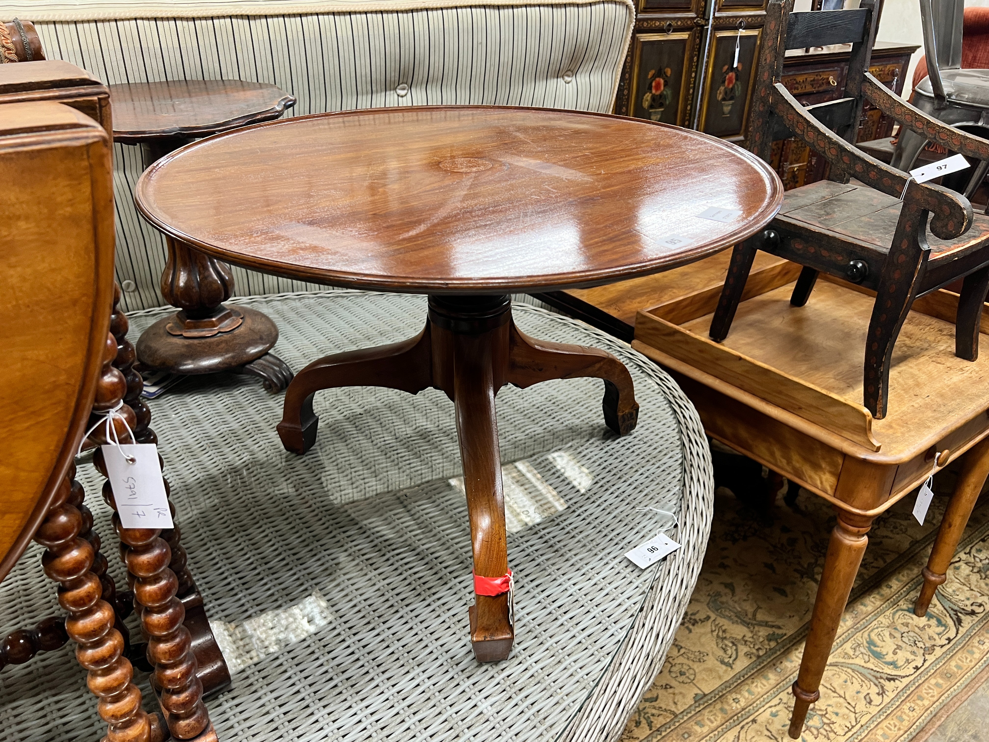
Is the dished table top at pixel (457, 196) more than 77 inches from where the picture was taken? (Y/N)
N.
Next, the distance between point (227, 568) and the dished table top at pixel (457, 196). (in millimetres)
635 millimetres.
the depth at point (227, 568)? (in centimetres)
141.2 centimetres.
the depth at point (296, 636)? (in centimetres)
129.9 centimetres.
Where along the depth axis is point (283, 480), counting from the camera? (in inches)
63.3 inches.
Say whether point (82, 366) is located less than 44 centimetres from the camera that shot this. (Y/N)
N.
